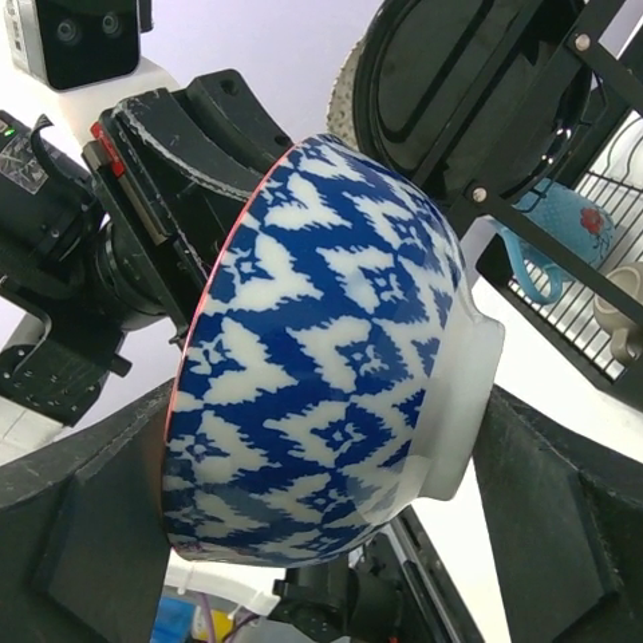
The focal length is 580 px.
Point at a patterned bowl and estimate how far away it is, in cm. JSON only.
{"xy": [342, 354], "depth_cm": 10.8}
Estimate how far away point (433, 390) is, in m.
0.120
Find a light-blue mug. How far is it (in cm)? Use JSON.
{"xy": [563, 213], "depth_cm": 52.7}
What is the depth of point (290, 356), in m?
0.105
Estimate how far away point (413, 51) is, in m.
0.309
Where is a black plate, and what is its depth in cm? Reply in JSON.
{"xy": [433, 39], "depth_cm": 31.4}
